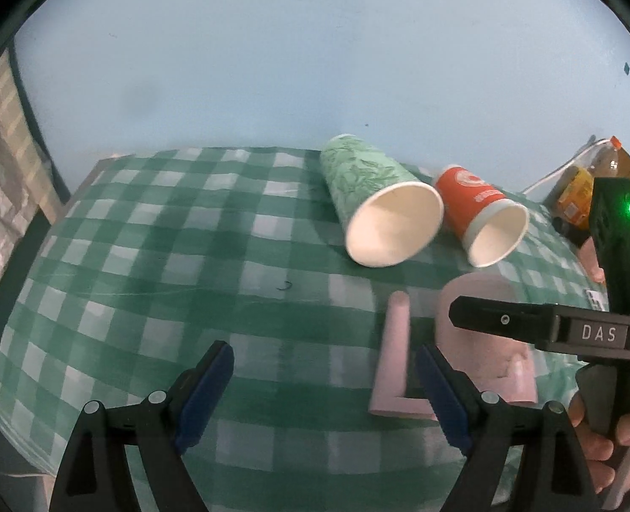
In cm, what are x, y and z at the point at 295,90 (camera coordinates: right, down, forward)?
(-2.6, -20.5, 27.5)

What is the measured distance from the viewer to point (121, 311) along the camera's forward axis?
15.9 cm

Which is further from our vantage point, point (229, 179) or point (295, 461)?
point (229, 179)

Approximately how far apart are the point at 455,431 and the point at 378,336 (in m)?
0.125

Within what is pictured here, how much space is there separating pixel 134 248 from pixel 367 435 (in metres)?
0.242

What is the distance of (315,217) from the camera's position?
0.826 ft

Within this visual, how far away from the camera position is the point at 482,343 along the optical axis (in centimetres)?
12.0

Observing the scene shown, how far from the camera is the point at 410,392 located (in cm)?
15.7

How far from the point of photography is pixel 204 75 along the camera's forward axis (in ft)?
0.789

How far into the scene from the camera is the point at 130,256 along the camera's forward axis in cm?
19.0

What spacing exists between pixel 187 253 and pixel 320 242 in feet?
0.384

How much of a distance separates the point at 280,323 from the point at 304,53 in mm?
291

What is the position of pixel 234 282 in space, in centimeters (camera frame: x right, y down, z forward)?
(-6.2, 2.0, 19.3)

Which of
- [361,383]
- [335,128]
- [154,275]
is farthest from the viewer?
[335,128]

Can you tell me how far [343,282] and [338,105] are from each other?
0.232 m

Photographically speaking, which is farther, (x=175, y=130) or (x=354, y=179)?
(x=175, y=130)

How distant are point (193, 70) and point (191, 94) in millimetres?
33

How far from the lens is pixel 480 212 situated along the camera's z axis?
21.1 cm

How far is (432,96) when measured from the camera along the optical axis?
27.9cm

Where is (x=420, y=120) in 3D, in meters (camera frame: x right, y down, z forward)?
(0.147, -0.194, 0.310)

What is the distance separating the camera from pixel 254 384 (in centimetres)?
14.8

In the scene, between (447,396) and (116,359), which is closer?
(447,396)

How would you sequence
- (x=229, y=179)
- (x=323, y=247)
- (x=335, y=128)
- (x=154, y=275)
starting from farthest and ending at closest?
(x=335, y=128) > (x=229, y=179) > (x=323, y=247) > (x=154, y=275)
